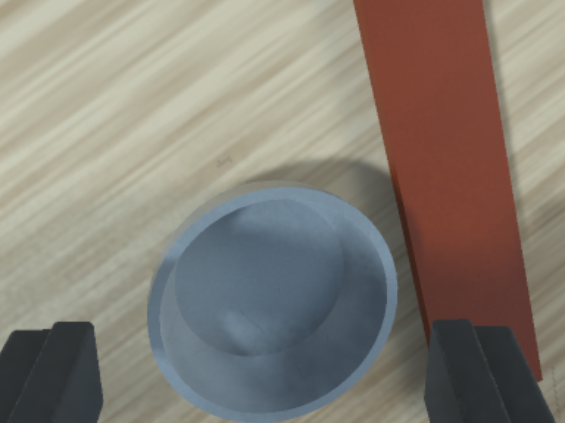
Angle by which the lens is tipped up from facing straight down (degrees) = 23
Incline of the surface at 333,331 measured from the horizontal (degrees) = 64
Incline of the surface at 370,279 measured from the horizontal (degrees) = 76
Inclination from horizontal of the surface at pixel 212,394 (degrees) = 84
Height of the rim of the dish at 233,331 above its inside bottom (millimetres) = 17
